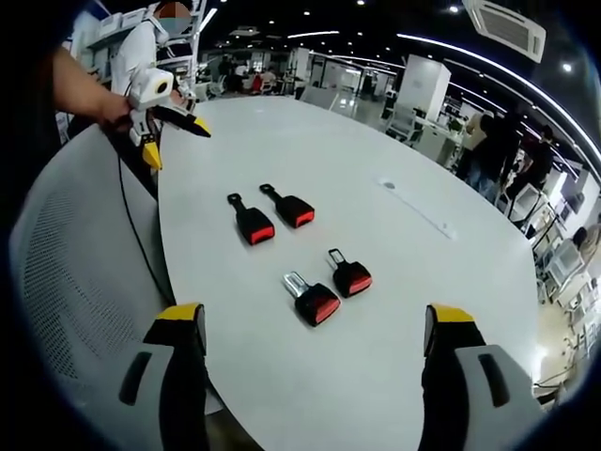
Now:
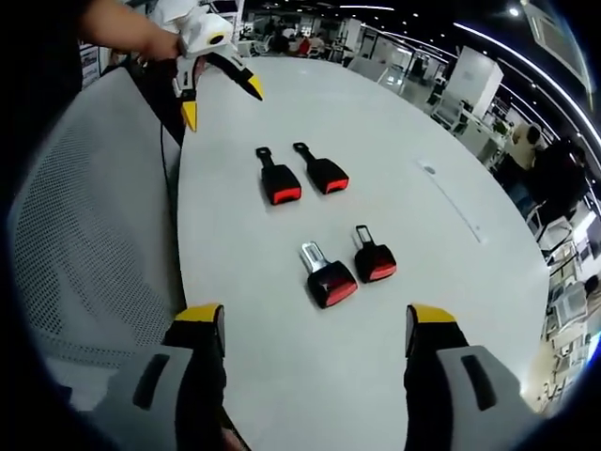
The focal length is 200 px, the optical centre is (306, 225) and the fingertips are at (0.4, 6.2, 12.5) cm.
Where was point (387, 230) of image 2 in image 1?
[358, 248]
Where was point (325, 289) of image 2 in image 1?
[312, 309]
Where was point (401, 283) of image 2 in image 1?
[380, 292]
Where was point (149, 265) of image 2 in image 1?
[144, 316]
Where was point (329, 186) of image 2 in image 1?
[298, 220]
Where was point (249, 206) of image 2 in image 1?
[229, 249]
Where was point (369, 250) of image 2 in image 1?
[344, 269]
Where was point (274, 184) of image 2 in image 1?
[249, 226]
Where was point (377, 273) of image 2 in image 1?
[355, 287]
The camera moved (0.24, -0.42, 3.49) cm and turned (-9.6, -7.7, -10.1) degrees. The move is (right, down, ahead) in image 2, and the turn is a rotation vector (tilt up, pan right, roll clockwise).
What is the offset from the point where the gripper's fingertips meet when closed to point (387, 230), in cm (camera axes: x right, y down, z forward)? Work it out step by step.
Match in image 1: (358, 248)
Lens distortion: small
Corrected for the turn = (358, 248) rotated by (9.6, 7.7, 10.1) degrees = (385, 226)
Disparity in y = 226 - 230 = -4 px, too small to triangulate
Depth ≈ 33.3 cm
Right of the camera ≈ 14.3 cm
Down from the camera ≈ 1.0 cm
From the fingertips = (right, down, depth) - fingertips = (14.3, 1.0, 33.3) - (0.4, 6.2, 12.5) = (13.9, -5.2, 20.8) cm
Between the fingers? no
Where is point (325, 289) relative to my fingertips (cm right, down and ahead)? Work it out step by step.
Match in image 1: (312, 309)
Lens distortion: too large to triangulate
Depth ≈ 22.9 cm
Right of the camera ≈ 2.2 cm
Down from the camera ≈ 7.7 cm
From the fingertips = (right, down, depth) - fingertips = (2.2, 7.7, 22.9) - (0.4, 6.2, 12.5) = (1.8, 1.5, 10.4) cm
Between the fingers? no
